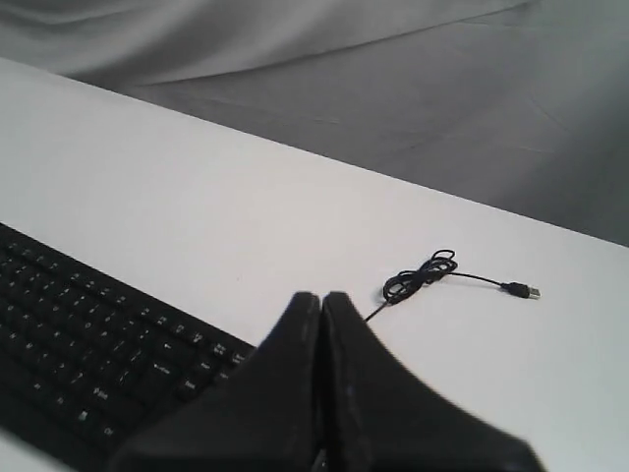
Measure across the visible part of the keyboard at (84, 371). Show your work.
Real span ≈ 15.3 cm
Opposite edges: (46, 451), (126, 285)
Apparent span = √((126 − 46)² + (451 − 285)²) = 184 px
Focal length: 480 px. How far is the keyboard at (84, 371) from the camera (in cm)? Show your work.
Depth = focal length × real span ÷ apparent span = 480 × 15.3 ÷ 184 = 39.9 cm
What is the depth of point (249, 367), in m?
0.079
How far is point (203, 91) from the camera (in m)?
1.289
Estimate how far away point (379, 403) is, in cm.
6.7
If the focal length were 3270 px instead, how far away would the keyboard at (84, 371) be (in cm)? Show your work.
Depth = focal length × real span ÷ apparent span = 3270 × 15.3 ÷ 184 = 271.9 cm
